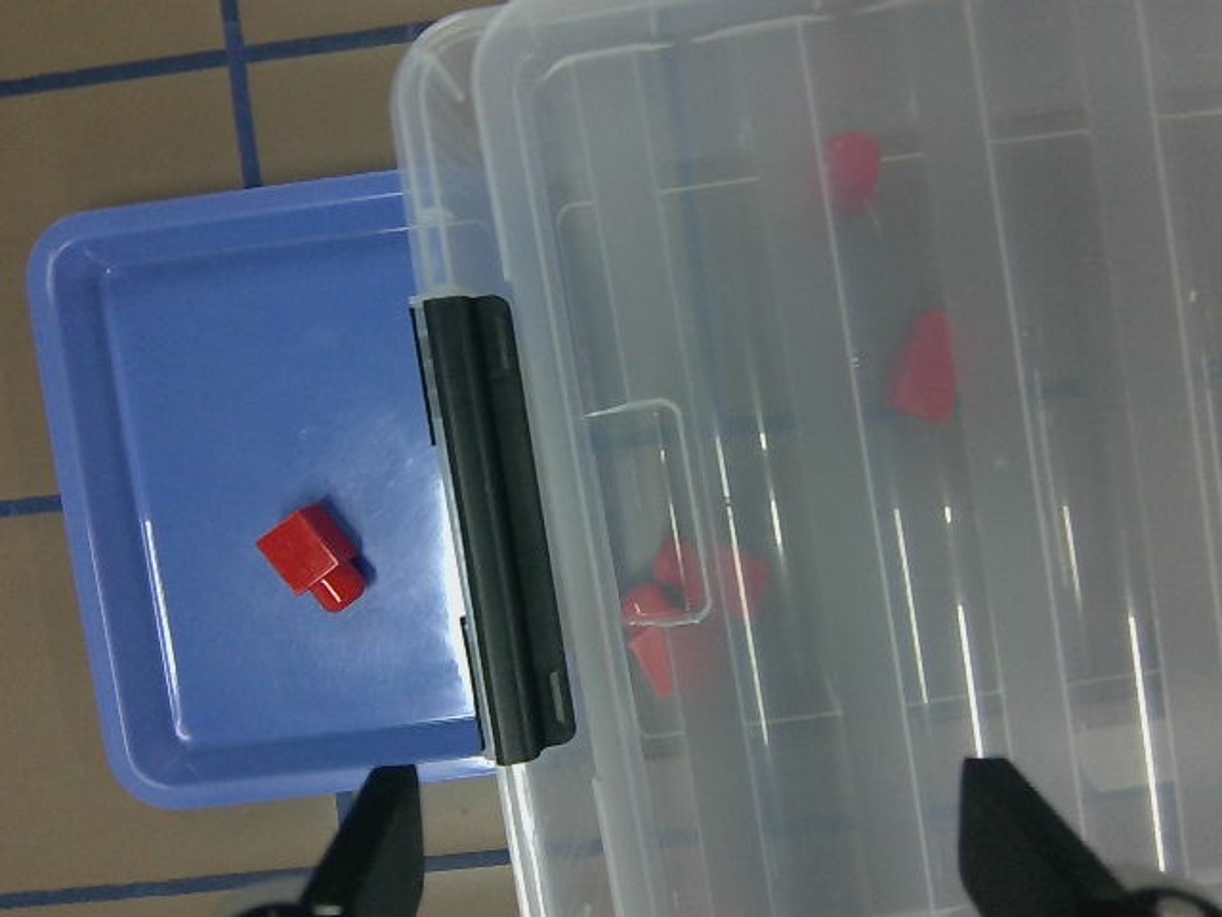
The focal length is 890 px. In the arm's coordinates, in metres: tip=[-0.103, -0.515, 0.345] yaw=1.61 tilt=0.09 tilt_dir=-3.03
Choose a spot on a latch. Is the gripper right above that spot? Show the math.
Latch: at (493, 537)
Going straight down, the gripper lands at: (647, 548)
Error right in the picture ≈ -0.059 m
Error up in the picture ≈ 0.027 m
Picture right, in the arm's axes = (cos(yaw), sin(yaw)) = (cos(1.61), sin(1.61)) = (-0.039, 0.999)
Picture up, in the arm's axes = (-sin(yaw), cos(yaw)) = (-0.999, -0.039)
Move = error right · picture right + error up · picture up = -0.059 · (-0.039, 0.999) + 0.027 · (-0.999, -0.039) = (-0.025, -0.060) m
New position = tip + move = (-0.103, -0.515) + (-0.025, -0.060) = (-0.128, -0.575) m
Length of the move = √((-0.025)² + (-0.060)²) = 0.065 m
Lined up (within 0.02 m)? 0.065 ≥ 0.02, so no
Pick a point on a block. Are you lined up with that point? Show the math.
Block: at (310, 554)
Going straight down, the gripper lands at: (647, 548)
Error right in the picture ≈ -0.182 m
Error up in the picture ≈ 0.004 m
Picture right, in the arm's axes = (cos(yaw), sin(yaw)) = (cos(1.61), sin(1.61)) = (-0.039, 0.999)
Picture up, in the arm's axes = (-sin(yaw), cos(yaw)) = (-0.999, -0.039)
Move = error right · picture right + error up · picture up = -0.182 · (-0.039, 0.999) + 0.004 · (-0.999, -0.039) = (0.003, -0.182) m
New position = tip + move = (-0.103, -0.515) + (0.003, -0.182) = (-0.100, -0.697) m
Length of the move = √(0.003² + (-0.182)²) = 0.182 m
Lined up (within 0.02 m)? 0.182 ≥ 0.02, so no
